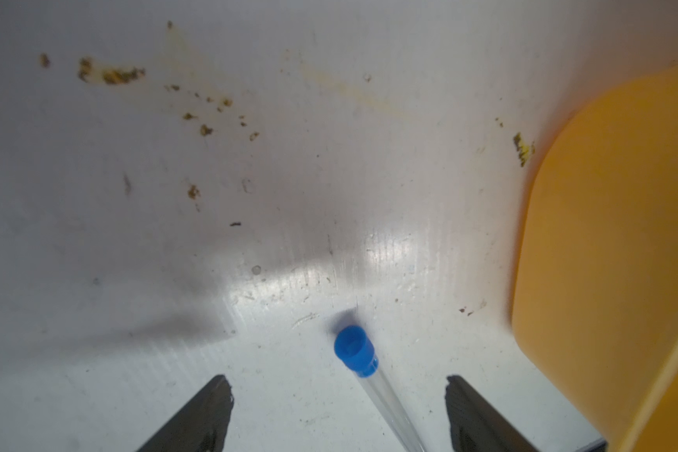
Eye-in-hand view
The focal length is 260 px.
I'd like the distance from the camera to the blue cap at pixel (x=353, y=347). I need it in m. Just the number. 0.12
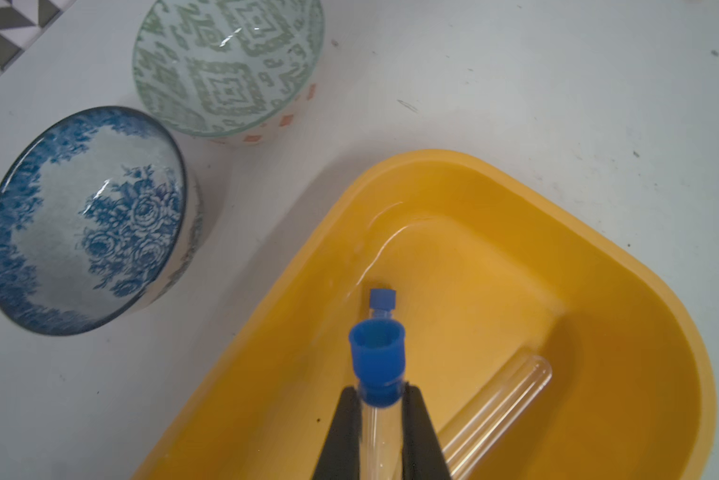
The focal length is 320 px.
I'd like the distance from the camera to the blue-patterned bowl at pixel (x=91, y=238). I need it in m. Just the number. 0.20
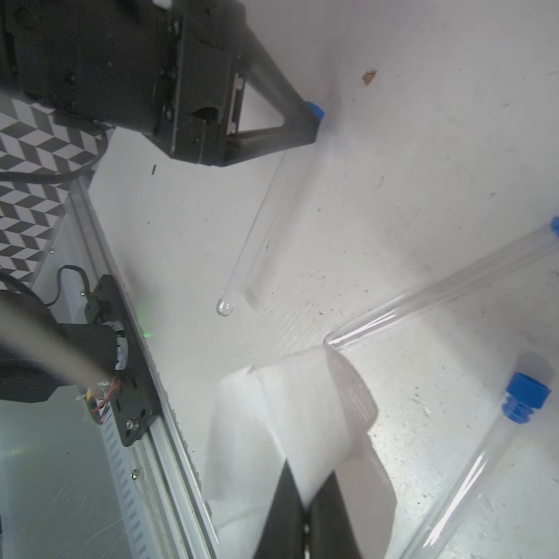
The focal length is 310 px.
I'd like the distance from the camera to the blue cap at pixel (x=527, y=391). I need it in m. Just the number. 0.15
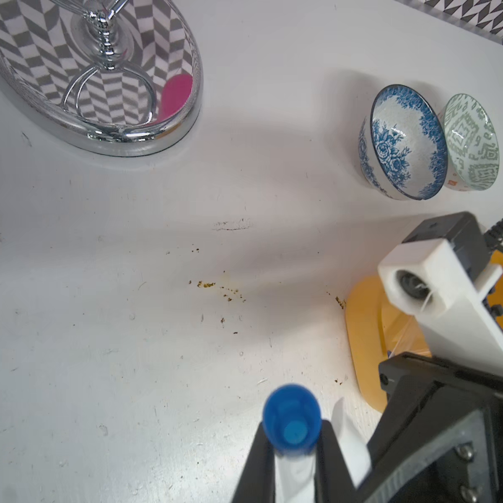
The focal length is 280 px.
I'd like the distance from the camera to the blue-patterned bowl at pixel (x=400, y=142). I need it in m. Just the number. 0.37
